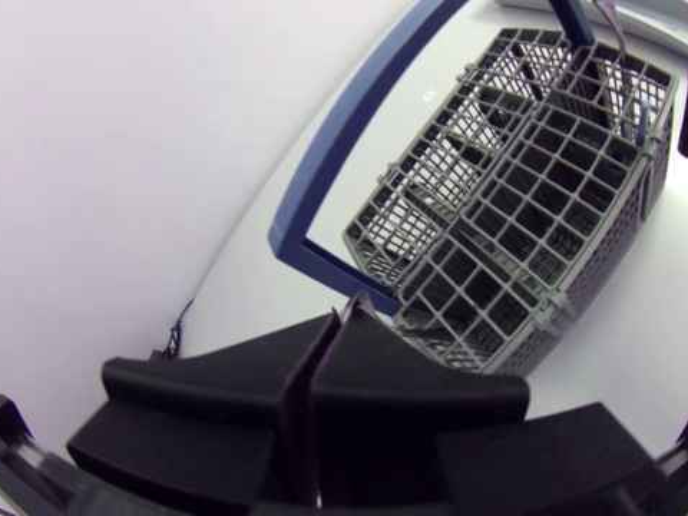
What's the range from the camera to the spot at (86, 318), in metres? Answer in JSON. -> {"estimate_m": 0.676}
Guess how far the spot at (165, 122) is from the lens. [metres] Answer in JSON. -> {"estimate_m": 0.513}
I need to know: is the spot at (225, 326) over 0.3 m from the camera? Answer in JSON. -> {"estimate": true}
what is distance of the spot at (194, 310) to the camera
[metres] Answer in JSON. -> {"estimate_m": 0.757}
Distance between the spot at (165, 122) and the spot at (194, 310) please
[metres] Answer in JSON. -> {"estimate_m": 0.460}
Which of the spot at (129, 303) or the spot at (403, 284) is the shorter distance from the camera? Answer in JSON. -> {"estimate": "spot at (403, 284)"}
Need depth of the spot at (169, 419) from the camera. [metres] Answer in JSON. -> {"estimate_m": 0.041}
